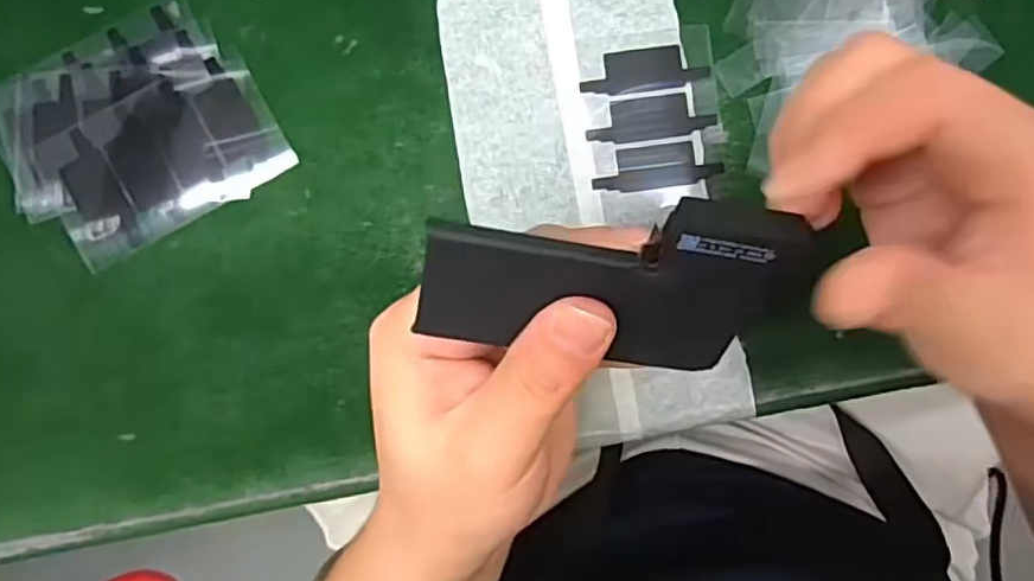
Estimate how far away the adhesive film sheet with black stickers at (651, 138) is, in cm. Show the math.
Endpoints: (653, 33), (653, 223)
Physical size ≈ 7.2 cm
Apparent size = 223 - 33 = 190 px
Focal length ≈ 740 px
Depth = focal length · physical size / apparent size = 740 · 7.2 / 190 = 28.0 cm
